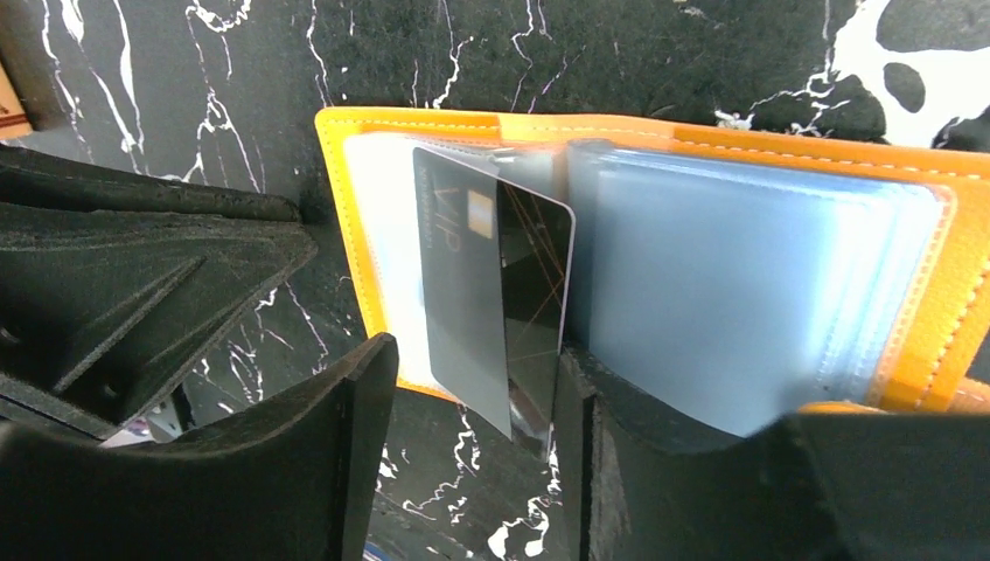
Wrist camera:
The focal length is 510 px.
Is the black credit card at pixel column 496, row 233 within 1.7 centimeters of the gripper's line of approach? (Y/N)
N.

